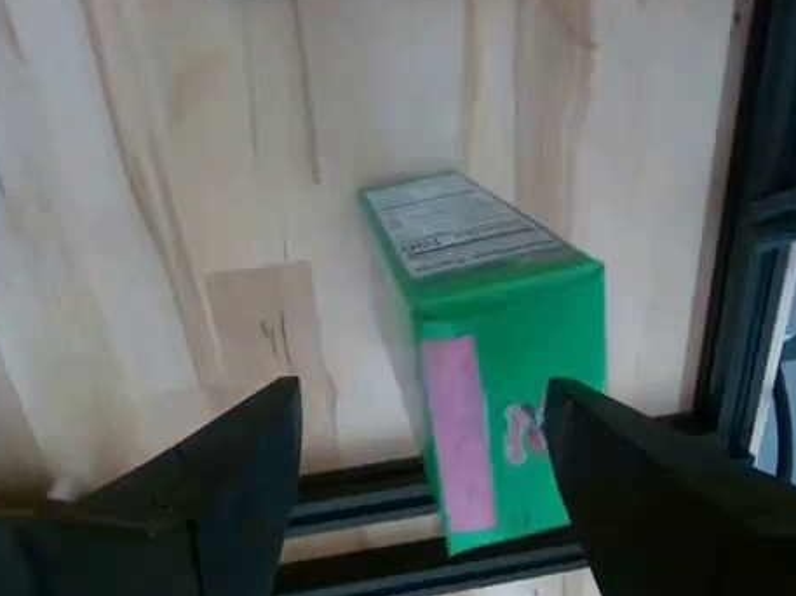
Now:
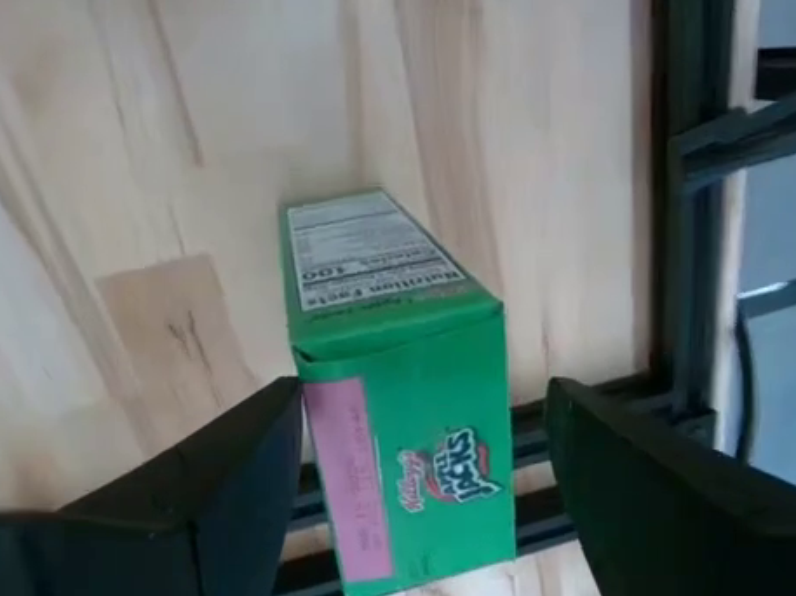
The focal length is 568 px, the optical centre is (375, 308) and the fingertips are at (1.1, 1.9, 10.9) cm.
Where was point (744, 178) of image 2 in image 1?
out of view
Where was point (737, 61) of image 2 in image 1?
out of view
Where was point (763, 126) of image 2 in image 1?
out of view
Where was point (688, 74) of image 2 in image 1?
[772, 144]
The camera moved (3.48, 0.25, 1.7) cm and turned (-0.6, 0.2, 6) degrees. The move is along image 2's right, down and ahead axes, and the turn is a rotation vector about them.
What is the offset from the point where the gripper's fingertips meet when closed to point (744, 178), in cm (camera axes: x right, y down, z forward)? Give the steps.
Match in image 1: out of view, so can't triangulate
Estimated depth ≈ 23.6 cm
Right of the camera ≈ 15.5 cm
Down from the camera ≈ -5.5 cm
Offset = (right, down, depth) - fingertips = (15.5, -5.5, 23.6) - (1.1, 1.9, 10.9) = (14.4, -7.4, 12.7) cm
Would the fingertips close on that exact spot? no
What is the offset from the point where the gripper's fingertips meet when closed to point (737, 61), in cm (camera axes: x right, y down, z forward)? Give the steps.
Match in image 1: out of view, so can't triangulate
Estimated depth ≈ 20.9 cm
Right of the camera ≈ 13.5 cm
Down from the camera ≈ -9.2 cm
Offset = (right, down, depth) - fingertips = (13.5, -9.2, 20.9) - (1.1, 1.9, 10.9) = (12.4, -11.1, 10.0) cm
Would the fingertips close on that exact spot? no
